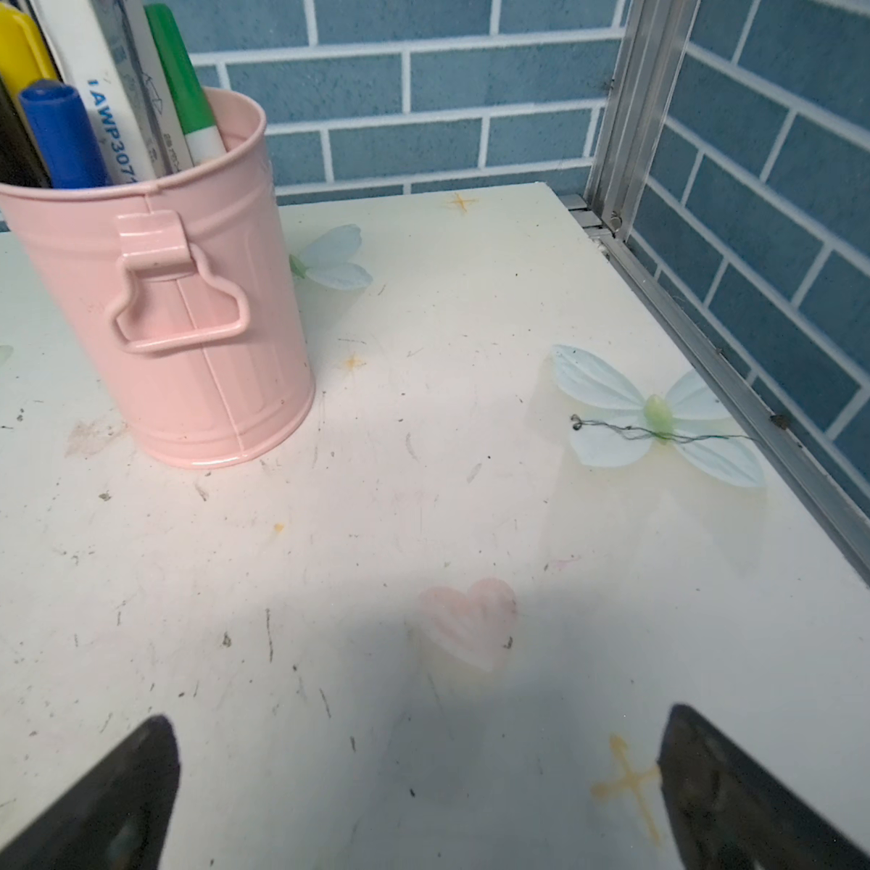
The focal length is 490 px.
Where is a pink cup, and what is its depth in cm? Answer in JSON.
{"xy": [160, 261], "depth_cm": 15.2}
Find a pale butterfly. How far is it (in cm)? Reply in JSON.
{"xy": [686, 415], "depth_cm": 25.1}
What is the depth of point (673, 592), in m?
0.192
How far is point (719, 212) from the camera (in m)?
0.343
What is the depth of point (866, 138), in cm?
24.4
